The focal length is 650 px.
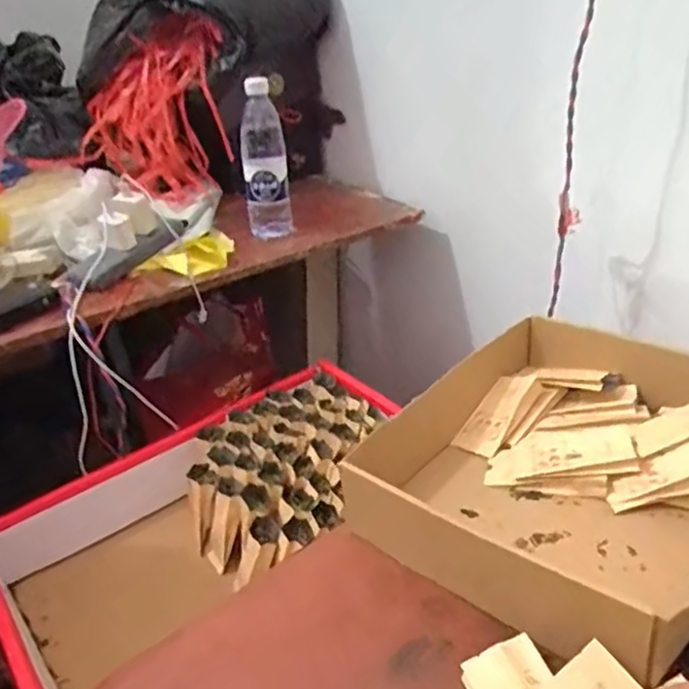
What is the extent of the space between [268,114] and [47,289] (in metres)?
0.370

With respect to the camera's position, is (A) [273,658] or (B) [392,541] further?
(B) [392,541]

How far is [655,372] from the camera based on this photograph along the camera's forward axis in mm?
662

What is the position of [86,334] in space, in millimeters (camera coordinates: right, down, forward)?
(-324, -13, 810)

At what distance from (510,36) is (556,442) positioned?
627mm

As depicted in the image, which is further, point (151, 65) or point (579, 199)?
point (151, 65)

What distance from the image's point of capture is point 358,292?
1352mm

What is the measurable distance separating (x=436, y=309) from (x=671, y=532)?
868 millimetres

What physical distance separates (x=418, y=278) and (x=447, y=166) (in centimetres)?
30.8

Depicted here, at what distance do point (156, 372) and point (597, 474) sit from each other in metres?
0.770

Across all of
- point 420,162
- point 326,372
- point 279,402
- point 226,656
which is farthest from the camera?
point 420,162

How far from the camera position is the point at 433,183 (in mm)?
1078

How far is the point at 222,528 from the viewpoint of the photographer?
2.508 ft

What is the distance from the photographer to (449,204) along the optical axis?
109.7cm

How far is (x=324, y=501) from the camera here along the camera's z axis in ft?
2.415

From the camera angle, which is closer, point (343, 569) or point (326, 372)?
point (343, 569)

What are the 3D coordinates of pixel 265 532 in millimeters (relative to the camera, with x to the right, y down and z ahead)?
(-88, 209, 719)

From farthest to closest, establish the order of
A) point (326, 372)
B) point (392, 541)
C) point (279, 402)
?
1. point (326, 372)
2. point (279, 402)
3. point (392, 541)

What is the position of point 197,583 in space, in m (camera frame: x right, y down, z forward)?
(-0.184, 0.299, 0.806)

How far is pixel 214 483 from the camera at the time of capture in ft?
2.490

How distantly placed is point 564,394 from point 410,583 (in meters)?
0.278

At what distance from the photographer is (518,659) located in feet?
1.422

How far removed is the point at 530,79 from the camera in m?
0.962
